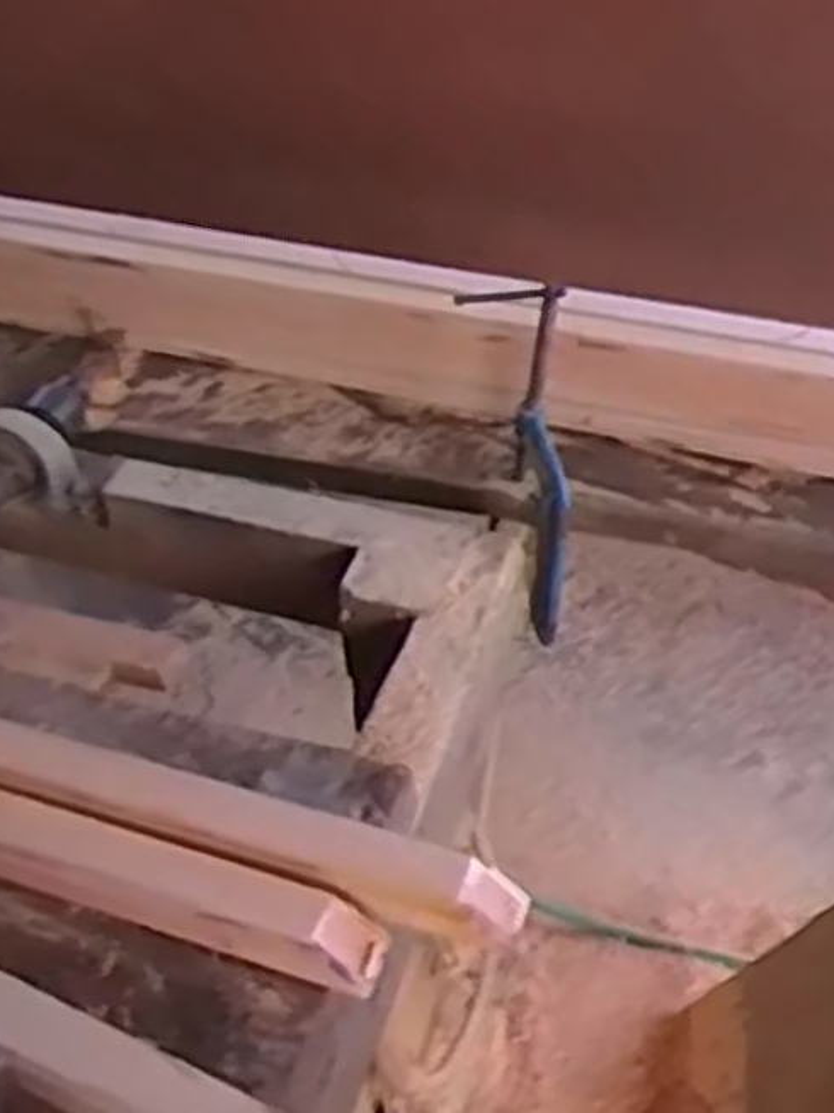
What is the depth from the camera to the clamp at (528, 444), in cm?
121.0
